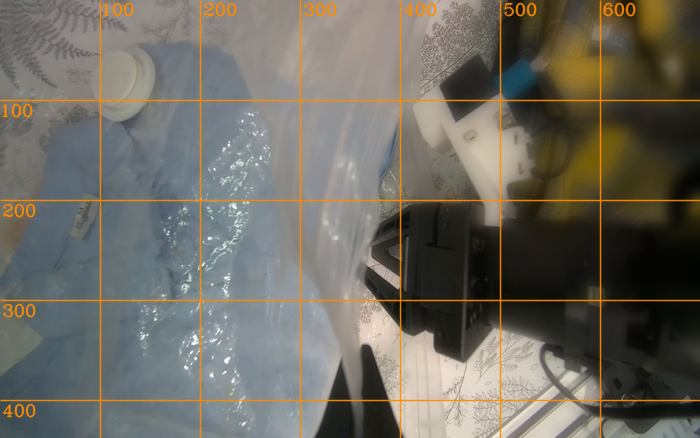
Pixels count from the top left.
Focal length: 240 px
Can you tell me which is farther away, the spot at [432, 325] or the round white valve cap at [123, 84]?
the round white valve cap at [123, 84]
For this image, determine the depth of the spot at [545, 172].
about 180 mm
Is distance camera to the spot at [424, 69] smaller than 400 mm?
yes
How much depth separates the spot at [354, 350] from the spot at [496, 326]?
about 29 mm
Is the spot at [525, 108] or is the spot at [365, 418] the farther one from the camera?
the spot at [525, 108]
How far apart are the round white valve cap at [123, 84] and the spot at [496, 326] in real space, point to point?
about 298 mm
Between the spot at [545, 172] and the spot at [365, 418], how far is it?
about 197 mm
